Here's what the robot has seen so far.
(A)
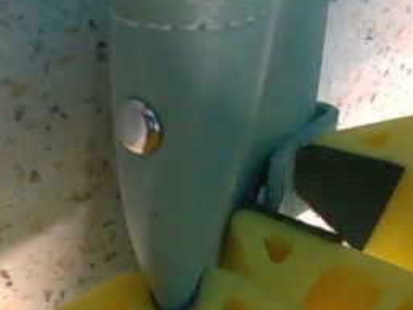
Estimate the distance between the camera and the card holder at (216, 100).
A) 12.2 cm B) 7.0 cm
B) 7.0 cm
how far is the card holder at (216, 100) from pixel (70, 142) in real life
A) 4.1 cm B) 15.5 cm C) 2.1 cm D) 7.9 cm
A) 4.1 cm
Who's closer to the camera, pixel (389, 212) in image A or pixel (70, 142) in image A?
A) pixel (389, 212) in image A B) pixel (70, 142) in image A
B) pixel (70, 142) in image A
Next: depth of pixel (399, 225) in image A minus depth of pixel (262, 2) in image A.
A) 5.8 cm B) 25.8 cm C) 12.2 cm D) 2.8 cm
A) 5.8 cm
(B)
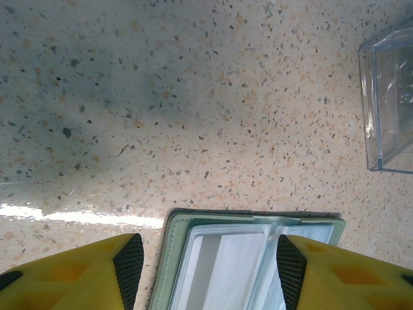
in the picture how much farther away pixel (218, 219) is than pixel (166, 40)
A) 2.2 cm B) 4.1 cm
B) 4.1 cm
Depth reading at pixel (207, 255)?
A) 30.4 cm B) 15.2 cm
B) 15.2 cm
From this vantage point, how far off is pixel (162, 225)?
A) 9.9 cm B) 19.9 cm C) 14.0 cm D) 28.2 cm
C) 14.0 cm
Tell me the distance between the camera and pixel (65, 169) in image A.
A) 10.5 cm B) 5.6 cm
A) 10.5 cm
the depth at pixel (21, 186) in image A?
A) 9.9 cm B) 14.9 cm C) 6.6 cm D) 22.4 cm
A) 9.9 cm
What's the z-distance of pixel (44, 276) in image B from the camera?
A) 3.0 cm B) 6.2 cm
B) 6.2 cm
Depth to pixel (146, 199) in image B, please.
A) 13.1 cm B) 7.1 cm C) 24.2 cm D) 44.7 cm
A) 13.1 cm
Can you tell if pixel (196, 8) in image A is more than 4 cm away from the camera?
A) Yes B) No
A) Yes
